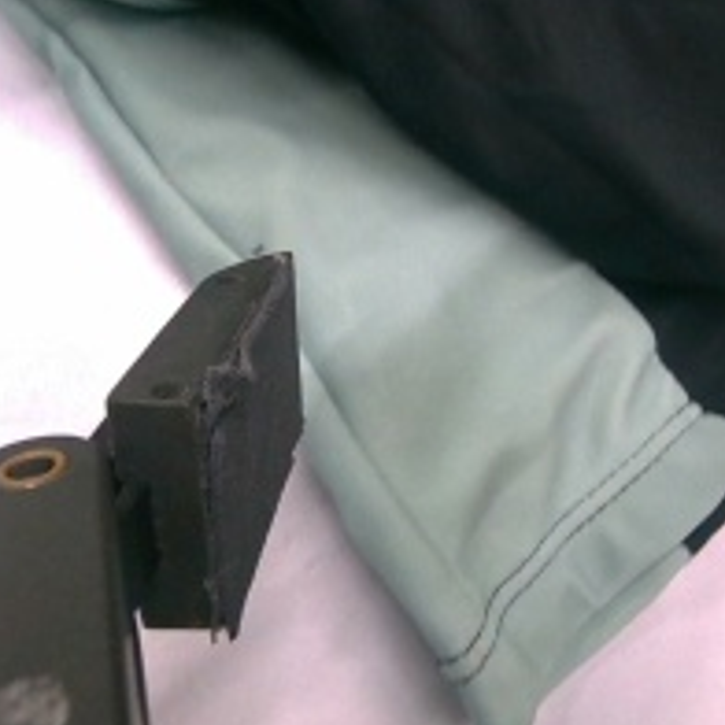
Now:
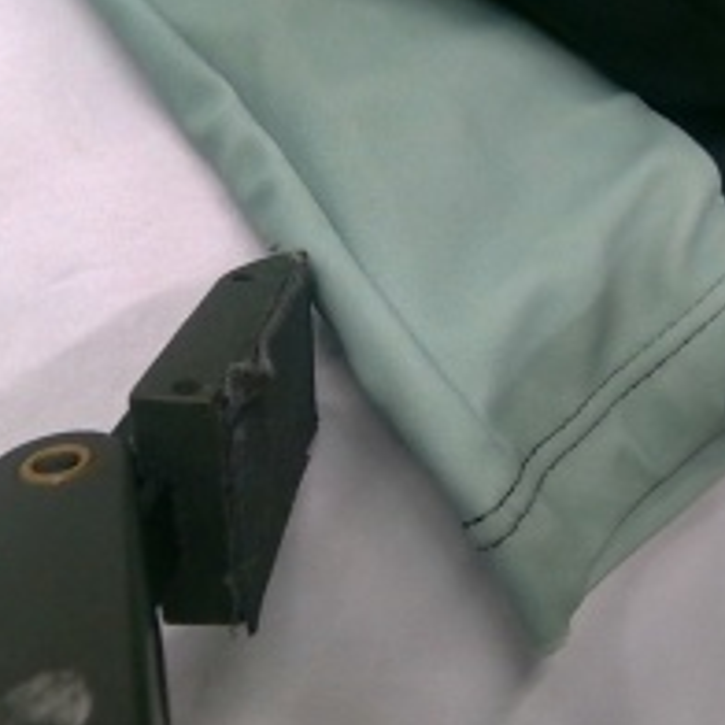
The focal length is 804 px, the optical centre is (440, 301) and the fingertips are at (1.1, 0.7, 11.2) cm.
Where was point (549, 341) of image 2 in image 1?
[509, 494]
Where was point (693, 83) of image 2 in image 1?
[636, 264]
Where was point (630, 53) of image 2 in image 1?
[585, 236]
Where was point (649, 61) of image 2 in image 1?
[600, 243]
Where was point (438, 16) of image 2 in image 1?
[424, 198]
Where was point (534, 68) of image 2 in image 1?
[505, 245]
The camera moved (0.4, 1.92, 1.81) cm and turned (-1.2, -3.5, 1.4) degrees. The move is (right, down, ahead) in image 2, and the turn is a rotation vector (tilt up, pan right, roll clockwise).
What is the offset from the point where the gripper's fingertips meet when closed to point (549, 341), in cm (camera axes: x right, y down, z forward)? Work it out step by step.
Same point in image 1: (509, 494)
Lens distortion: small
Corrected for the turn = (509, 494) rotated by (1.2, 3.5, -1.4) degrees = (563, 475)
Shift in y = 475 - 341 = 134 px
Pixels from centre = 475 - 301 = 174 px
Depth = (focal length * move down - pixels from centre * move ahead) / shift = (804 * 1.92 - 174 * 1.81) / 134 = (1543.68 - 314.94) / 134 = 1228.74 / 134 = 9.2 cm
Right of the camera = (x - centre x) * depth / focal length = (549 - 440) * 9.2 / 804 = 1.2 cm
Down from the camera = (y - centre y) * depth / focal length = (341 - 301) * 9.2 / 804 = 0.5 cm
Offset = (right, down, depth) - fingertips = (1.2, 0.5, 9.2) - (1.1, 0.7, 11.2) = (0.1, -0.2, -2.0) cm
Would closing now pinch that exact spot? yes
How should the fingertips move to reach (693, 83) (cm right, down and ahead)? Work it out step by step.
Same point in image 1: (636, 264)
Lens distortion: small
Corrected for the turn = (636, 264) rotated by (1.2, 3.5, -1.4) degrees = (688, 241)
Shift in y = 241 - 83 = 158 px
Pixels from centre = 241 - 301 = -60 px
Depth = (focal length * move down - pixels from centre * move ahead) / shift = (804 * 1.92 - (-60) * 1.81) / 158 = (1543.68 - (-108.6)) / 158 = 1652.28 / 158 = 10.5 cm
Right of the camera = (x - centre x) * depth / focal length = (693 - 440) * 10.5 / 804 = 3.3 cm
Down from the camera = (y - centre y) * depth / focal length = (83 - 301) * 10.5 / 804 = -2.8 cm
Offset = (right, down, depth) - fingertips = (3.3, -2.8, 10.5) - (1.1, 0.7, 11.2) = (2.2, -3.5, -0.7) cm
Would closing now pinch that exact spot? no
